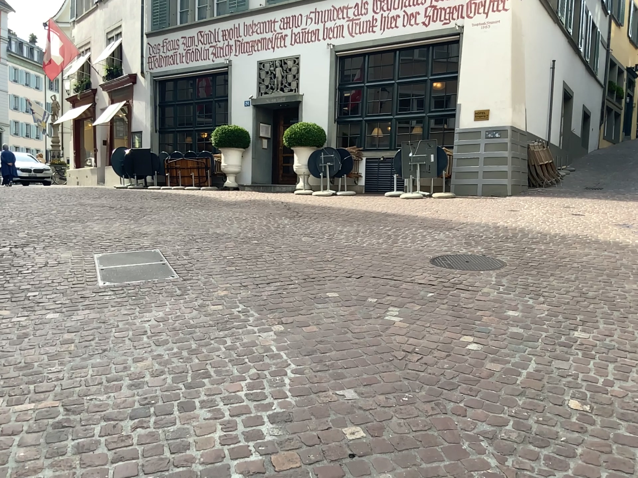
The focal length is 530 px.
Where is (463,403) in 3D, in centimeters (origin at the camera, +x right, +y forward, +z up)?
(72, 256, -79)

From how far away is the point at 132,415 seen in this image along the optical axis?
243 cm

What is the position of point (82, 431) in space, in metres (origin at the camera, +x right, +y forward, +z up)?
(-1.00, 2.30, -0.83)

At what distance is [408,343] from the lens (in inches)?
130

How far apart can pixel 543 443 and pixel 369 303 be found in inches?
77.5

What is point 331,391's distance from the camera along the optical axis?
2.69 m

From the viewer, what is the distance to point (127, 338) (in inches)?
132

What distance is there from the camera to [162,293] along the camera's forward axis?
4363 mm

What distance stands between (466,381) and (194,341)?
64.2 inches

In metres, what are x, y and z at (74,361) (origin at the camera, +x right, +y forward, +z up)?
(-1.35, 3.00, -0.69)

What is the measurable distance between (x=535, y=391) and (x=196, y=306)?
2.42 meters

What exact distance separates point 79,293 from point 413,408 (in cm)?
301

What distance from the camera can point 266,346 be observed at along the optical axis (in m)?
3.24

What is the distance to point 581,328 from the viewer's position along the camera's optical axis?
3482 millimetres

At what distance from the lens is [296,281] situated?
15.6ft

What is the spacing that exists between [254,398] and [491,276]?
295 cm

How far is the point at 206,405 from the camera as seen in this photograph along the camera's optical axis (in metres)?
2.52
